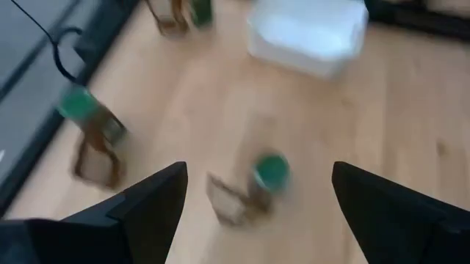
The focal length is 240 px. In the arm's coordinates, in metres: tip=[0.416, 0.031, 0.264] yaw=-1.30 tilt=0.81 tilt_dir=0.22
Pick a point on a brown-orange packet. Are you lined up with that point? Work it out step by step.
Brown-orange packet: at (225, 203)
Where the gripper would land if lowered straight down: (235, 227)
Gap right in the picture ≈ -0.015 m
Gap up in the picture ≈ 0.021 m
Picture right, in the arm's axes = (cos(yaw), sin(yaw)) = (cos(-1.30), sin(-1.30)) = (0.267, -0.964)
Picture up, in the arm's axes = (-sin(yaw), cos(yaw)) = (0.964, 0.267)
Move = gap right * picture right + gap up * picture up = -0.015 * (0.267, -0.964) + 0.021 * (0.964, 0.267) = (0.016, 0.020) m
New position = tip + move = (0.416, 0.031) + (0.016, 0.020) = (0.432, 0.051) m
Length of the move = sqrt(0.016^2 + 0.020^2) = 0.026 m
Lined up (within 0.02 m)? 0.026 >= 0.02, so no
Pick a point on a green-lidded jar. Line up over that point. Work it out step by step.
Green-lidded jar: at (272, 170)
Where the gripper would land if lowered straight down: (235, 227)
Gap right in the picture ≈ 0.038 m
Gap up in the picture ≈ 0.053 m
Picture right, in the arm's axes = (cos(yaw), sin(yaw)) = (cos(-1.30), sin(-1.30)) = (0.267, -0.964)
Picture up, in the arm's axes = (-sin(yaw), cos(yaw)) = (0.964, 0.267)
Move = gap right * picture right + gap up * picture up = 0.038 * (0.267, -0.964) + 0.053 * (0.964, 0.267) = (0.061, -0.022) m
New position = tip + move = (0.416, 0.031) + (0.061, -0.022) = (0.477, 0.009) m
Length of the move = sqrt(0.061^2 + (-0.022)^2) = 0.065 m
Already lined up (within 0.02 m)? 0.065 >= 0.02, so no
